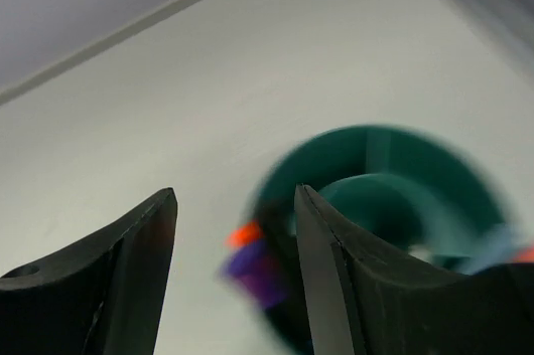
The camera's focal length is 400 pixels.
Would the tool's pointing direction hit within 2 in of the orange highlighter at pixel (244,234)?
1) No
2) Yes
1)
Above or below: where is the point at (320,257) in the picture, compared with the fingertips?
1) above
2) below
2)
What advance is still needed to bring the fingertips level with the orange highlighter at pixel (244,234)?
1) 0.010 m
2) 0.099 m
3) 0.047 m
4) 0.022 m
4)
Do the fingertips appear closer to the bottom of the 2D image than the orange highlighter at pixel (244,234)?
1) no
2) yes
1)
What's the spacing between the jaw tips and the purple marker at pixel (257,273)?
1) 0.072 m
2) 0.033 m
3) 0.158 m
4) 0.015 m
1)
